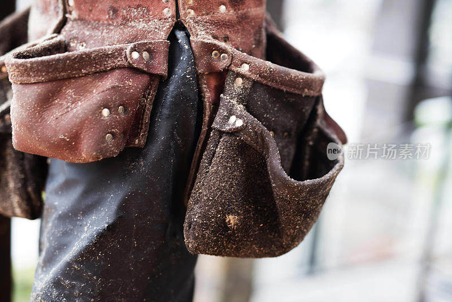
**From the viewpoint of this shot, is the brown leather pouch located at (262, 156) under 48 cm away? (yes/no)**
no

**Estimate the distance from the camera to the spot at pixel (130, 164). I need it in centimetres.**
It's about 72.4 cm away.

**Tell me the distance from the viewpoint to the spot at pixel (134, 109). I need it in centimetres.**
The spot at pixel (134, 109) sits about 70.8 cm away.

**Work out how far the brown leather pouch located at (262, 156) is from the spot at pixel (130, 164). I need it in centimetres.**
~16.0 cm

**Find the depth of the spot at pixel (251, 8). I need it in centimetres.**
It's about 78.8 cm away.

